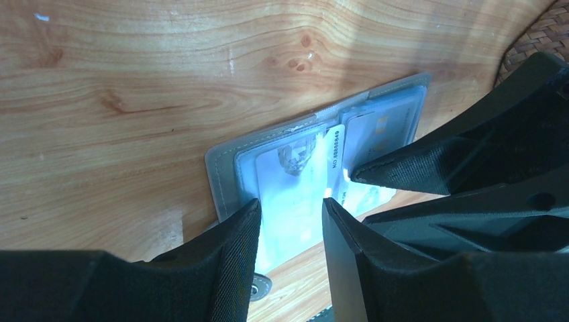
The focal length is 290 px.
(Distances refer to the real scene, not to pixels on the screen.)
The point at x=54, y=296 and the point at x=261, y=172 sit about 112 mm from each other.
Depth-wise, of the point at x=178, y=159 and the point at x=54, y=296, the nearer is the point at x=54, y=296.
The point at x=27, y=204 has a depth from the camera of 89 mm.
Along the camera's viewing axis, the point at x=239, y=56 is 108 mm out.
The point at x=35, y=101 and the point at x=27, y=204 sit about 34 mm from each other.
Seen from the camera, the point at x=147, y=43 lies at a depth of 88 mm.
